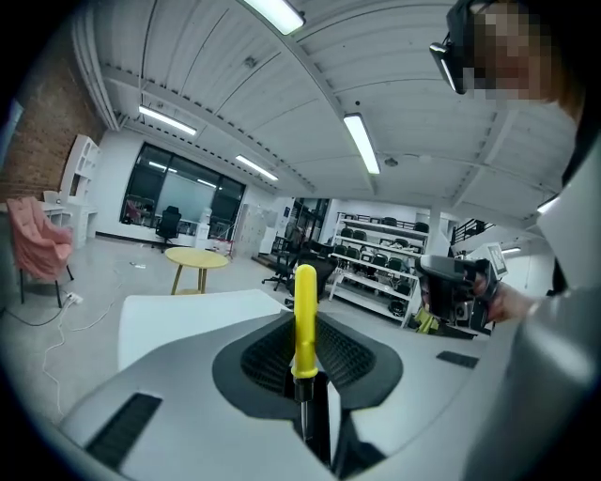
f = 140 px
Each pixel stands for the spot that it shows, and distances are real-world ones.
I'd like to know the distance between pixel (326, 123) and pixel (216, 189). approx. 4.08 metres
Any round yellow table in view? Answer yes or no. yes
Straight-line distance, pixel (210, 243) to pixel (204, 162)? approx. 2.62 metres
